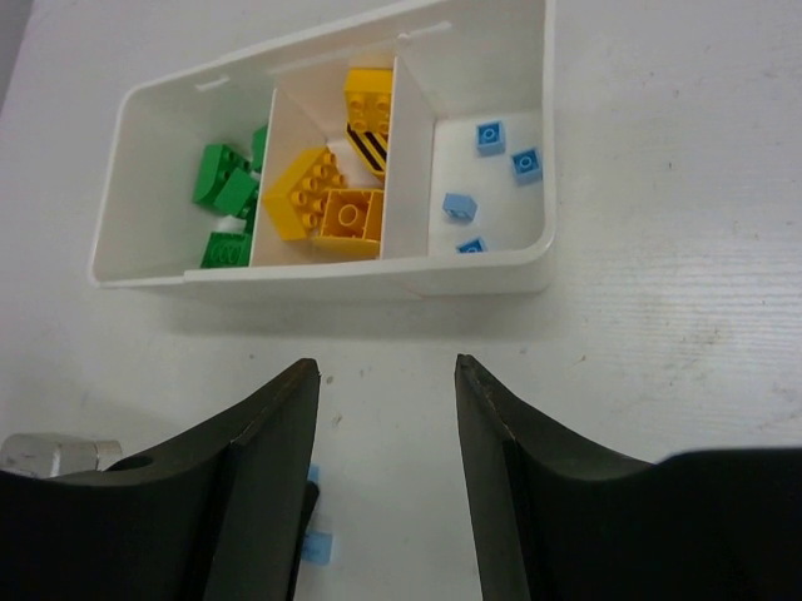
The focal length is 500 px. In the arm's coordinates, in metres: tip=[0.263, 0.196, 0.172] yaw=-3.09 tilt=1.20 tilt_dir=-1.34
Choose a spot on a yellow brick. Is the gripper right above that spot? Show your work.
Yellow brick: at (293, 200)
Going straight down, the gripper lands at: (505, 405)
Gap right in the picture: about -0.102 m
Gap up in the picture: about 0.117 m
Picture right, in the arm's axes = (cos(yaw), sin(yaw)) = (cos(-3.09), sin(-3.09)) = (-0.999, -0.052)
Picture up, in the arm's axes = (-sin(yaw), cos(yaw)) = (0.052, -0.999)
Move = gap right * picture right + gap up * picture up = -0.102 * (-0.999, -0.052) + 0.117 * (0.052, -0.999) = (0.108, -0.112) m
New position = tip + move = (0.263, 0.196) + (0.108, -0.112) = (0.371, 0.084) m
Length of the move = sqrt(0.108^2 + (-0.112)^2) = 0.156 m
Lined up (within 0.02 m)? 0.156 >= 0.02, so no
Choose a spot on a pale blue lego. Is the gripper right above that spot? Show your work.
Pale blue lego: at (460, 207)
Going straight down, the gripper lands at: (505, 405)
Gap right in the picture: about -0.014 m
Gap up in the picture: about 0.115 m
Picture right, in the arm's axes = (cos(yaw), sin(yaw)) = (cos(-3.09), sin(-3.09)) = (-0.999, -0.052)
Picture up, in the arm's axes = (-sin(yaw), cos(yaw)) = (0.052, -0.999)
Move = gap right * picture right + gap up * picture up = -0.014 * (-0.999, -0.052) + 0.115 * (0.052, -0.999) = (0.020, -0.114) m
New position = tip + move = (0.263, 0.196) + (0.020, -0.114) = (0.283, 0.082) m
Length of the move = sqrt(0.020^2 + (-0.114)^2) = 0.116 m
Lined up (within 0.02 m)? 0.116 >= 0.02, so no
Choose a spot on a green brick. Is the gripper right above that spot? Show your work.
Green brick: at (227, 249)
Going straight down, the gripper lands at: (505, 405)
Gap right in the picture: about -0.193 m
Gap up in the picture: about 0.118 m
Picture right, in the arm's axes = (cos(yaw), sin(yaw)) = (cos(-3.09), sin(-3.09)) = (-0.999, -0.052)
Picture up, in the arm's axes = (-sin(yaw), cos(yaw)) = (0.052, -0.999)
Move = gap right * picture right + gap up * picture up = -0.193 * (-0.999, -0.052) + 0.118 * (0.052, -0.999) = (0.199, -0.108) m
New position = tip + move = (0.263, 0.196) + (0.199, -0.108) = (0.462, 0.088) m
Length of the move = sqrt(0.199^2 + (-0.108)^2) = 0.226 m
Lined up (within 0.02 m)? 0.226 >= 0.02, so no
